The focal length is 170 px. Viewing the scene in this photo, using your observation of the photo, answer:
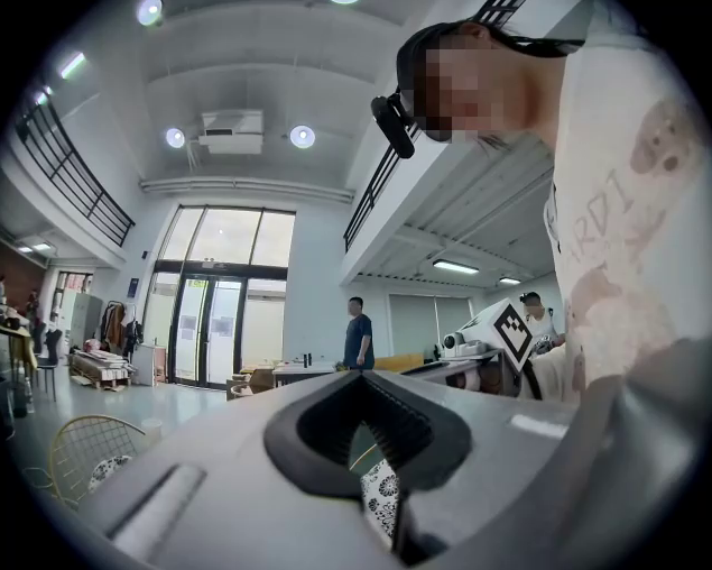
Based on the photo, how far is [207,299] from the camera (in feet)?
9.591

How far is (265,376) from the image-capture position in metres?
2.180

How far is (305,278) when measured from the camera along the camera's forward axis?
3517mm

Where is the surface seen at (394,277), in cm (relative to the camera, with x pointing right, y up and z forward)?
(94.4, 18.1, 411.9)

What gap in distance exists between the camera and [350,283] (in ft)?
12.398

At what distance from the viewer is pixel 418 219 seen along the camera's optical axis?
202.6 centimetres

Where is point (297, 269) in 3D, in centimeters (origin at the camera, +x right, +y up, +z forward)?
(-125.3, 32.6, 352.2)

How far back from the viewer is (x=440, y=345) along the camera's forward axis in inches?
153.68

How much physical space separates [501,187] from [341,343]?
11.716 ft

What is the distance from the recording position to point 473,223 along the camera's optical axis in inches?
78.94

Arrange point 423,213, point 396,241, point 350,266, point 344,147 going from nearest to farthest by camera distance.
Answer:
point 423,213, point 396,241, point 350,266, point 344,147

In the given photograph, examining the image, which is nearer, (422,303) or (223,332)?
(223,332)

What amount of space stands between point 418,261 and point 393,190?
1882 mm

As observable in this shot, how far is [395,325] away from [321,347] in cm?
176.7

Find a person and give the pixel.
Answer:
[359, 333]

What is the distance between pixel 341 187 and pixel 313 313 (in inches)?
130.18

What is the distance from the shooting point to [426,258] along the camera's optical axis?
3089mm
